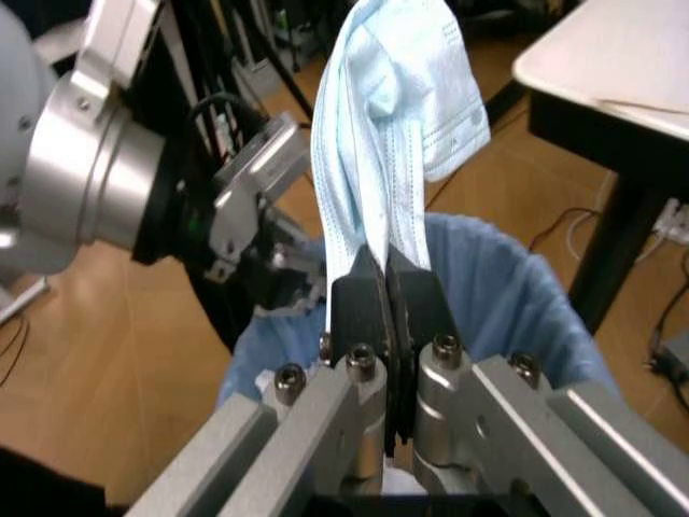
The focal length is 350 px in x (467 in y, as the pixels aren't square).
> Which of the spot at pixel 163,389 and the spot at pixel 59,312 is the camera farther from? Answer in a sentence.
Comparing the spot at pixel 163,389 with the spot at pixel 59,312, the object at greater depth is the spot at pixel 59,312.
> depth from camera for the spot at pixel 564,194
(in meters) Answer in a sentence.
The camera is separated from the spot at pixel 564,194 by 1.19 m.
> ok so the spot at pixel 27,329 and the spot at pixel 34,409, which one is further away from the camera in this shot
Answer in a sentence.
Checking the spot at pixel 27,329 against the spot at pixel 34,409, the farther from the camera turns out to be the spot at pixel 27,329.
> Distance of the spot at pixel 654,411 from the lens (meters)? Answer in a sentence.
The scene depth at the spot at pixel 654,411 is 0.78 m.
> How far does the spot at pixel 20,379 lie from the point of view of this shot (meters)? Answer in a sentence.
Looking through the camera, the spot at pixel 20,379 is about 1.46 m away.
